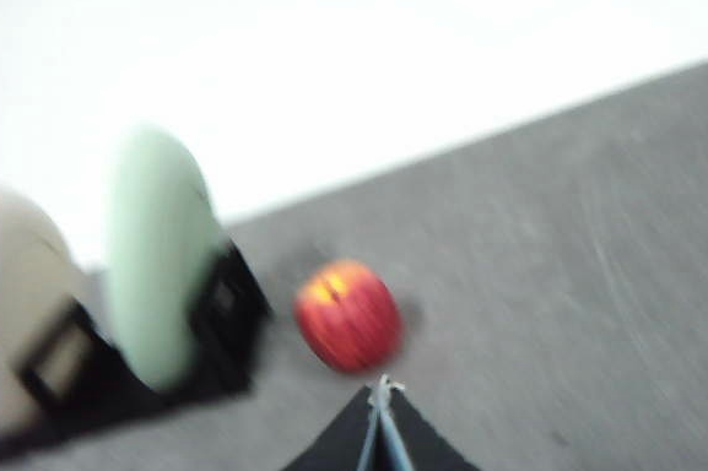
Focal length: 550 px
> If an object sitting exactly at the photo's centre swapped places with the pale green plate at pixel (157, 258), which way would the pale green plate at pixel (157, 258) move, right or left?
right
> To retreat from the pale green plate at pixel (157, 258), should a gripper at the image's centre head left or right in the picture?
right
